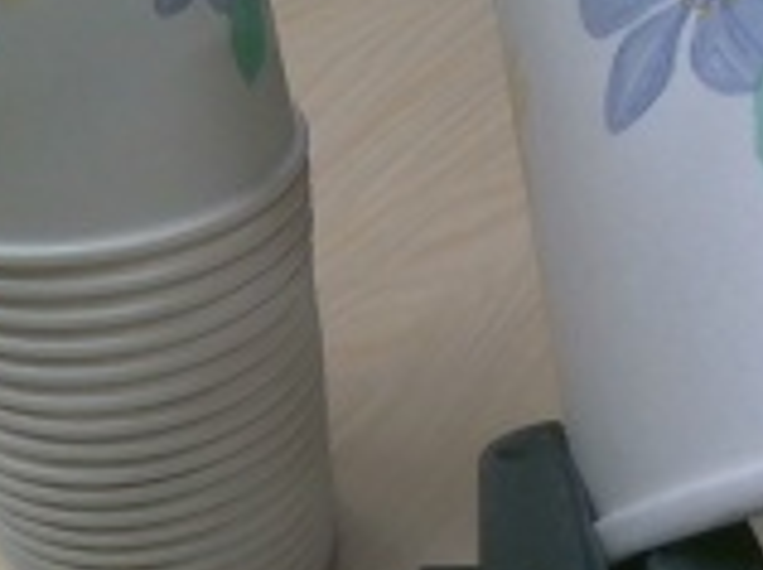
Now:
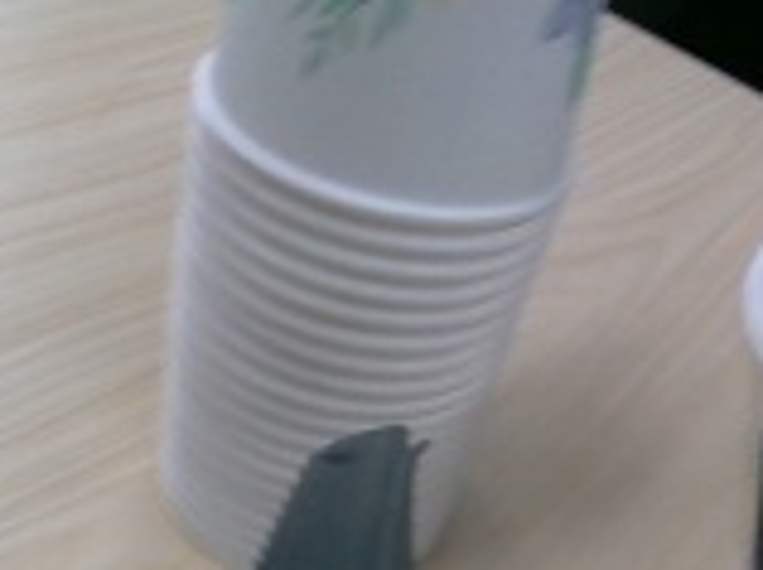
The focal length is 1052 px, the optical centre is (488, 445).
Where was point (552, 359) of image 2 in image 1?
[444, 347]
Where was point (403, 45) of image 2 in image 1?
out of view
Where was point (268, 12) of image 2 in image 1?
out of view
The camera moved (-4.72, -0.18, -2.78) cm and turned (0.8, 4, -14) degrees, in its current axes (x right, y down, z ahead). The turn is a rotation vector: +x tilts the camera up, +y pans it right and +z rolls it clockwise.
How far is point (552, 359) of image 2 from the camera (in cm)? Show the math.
Same point in image 1: (444, 347)
Lens distortion: small
Corrected for the turn = (444, 347) rotated by (-0.8, -4, 14) degrees = (394, 345)
Parallax in x = 394 - 552 = -158 px
Pixels from centre = 394 - 488 = -94 px
Depth = (focal length * move right - pixels from centre * move ahead) / parallax = (1052 * (-4.72) - (-94) * (-2.78)) / (-158) = (-4965.44 - 261.32) / (-158) = -5226.76 / (-158) = 33.1 cm
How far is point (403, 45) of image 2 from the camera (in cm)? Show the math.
Same point in image 1: out of view, so can't triangulate
Depth by eye ≈ 16.2 cm
